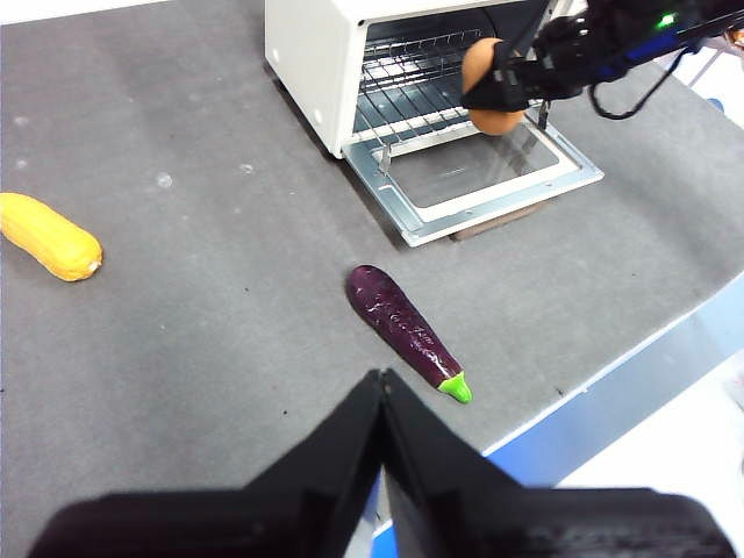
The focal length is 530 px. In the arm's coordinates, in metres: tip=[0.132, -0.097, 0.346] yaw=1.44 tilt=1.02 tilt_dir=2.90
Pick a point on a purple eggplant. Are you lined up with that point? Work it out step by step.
Purple eggplant: at (378, 299)
Where the gripper would land if it went straight down: below the picture
Error right in the picture: about 0.046 m
Error up in the picture: about 0.241 m
Picture right, in the arm's axes = (cos(yaw), sin(yaw)) = (cos(1.44), sin(1.44)) = (0.130, 0.991)
Picture up, in the arm's axes = (-sin(yaw), cos(yaw)) = (-0.991, 0.130)
Move = error right * picture right + error up * picture up = 0.046 * (0.130, 0.991) + 0.241 * (-0.991, 0.130) = (-0.233, 0.077) m
Goal = tip + move = (0.132, -0.097) + (-0.233, 0.077) = (-0.101, -0.020) m
Distance to move = sqrt((-0.233)^2 + 0.077^2) = 0.245 m
Lined up (within 0.02 m)? 0.245 >= 0.02, so no
